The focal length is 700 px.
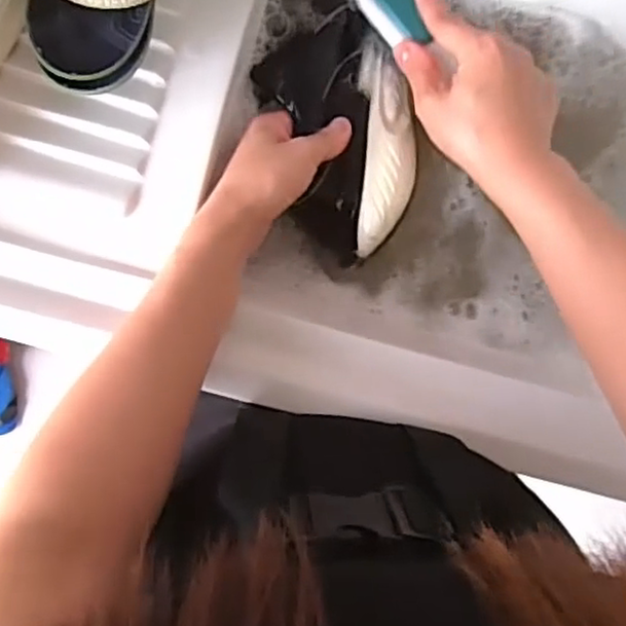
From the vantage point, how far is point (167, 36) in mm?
447

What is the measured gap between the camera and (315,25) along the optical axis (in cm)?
51.6

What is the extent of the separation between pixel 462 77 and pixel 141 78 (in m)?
0.214

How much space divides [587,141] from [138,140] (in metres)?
0.345

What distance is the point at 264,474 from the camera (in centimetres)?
37.0

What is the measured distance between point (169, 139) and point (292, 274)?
139 mm

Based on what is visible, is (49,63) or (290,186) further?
(290,186)

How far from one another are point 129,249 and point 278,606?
0.967ft

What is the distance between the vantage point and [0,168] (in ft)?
1.422

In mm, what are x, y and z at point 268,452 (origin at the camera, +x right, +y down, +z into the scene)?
(-26, 77, 388)

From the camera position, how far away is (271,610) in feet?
0.701

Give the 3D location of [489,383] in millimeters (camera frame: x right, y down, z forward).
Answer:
(114, 46, 488)

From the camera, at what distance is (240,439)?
1.291 feet

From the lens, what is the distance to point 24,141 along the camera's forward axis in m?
0.435

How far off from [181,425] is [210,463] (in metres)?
0.029

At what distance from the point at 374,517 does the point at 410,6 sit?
0.368 m

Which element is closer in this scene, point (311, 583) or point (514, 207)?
point (311, 583)

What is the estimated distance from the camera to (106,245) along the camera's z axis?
17.73 inches

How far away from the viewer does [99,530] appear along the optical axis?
32.5cm

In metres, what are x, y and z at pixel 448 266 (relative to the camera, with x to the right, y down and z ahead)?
(0.101, -0.036, 0.554)

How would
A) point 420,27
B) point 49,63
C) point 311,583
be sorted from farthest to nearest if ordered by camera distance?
point 420,27
point 49,63
point 311,583

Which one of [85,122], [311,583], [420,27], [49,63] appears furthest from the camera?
[420,27]

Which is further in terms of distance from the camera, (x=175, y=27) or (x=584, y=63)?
(x=584, y=63)
